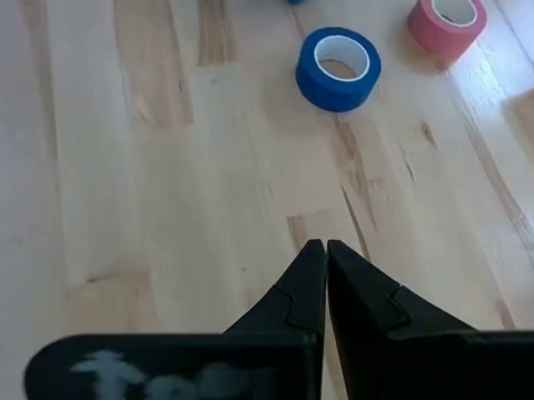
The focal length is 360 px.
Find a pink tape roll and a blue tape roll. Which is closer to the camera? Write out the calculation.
Pink tape roll: at (447, 21), depth ≈ 29.8 cm
Blue tape roll: at (338, 95), depth ≈ 25.9 cm
Compare the depths: 25.9 < 29.8
Closer: blue tape roll
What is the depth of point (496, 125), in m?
0.30
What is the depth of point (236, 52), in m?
0.28
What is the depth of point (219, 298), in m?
0.21
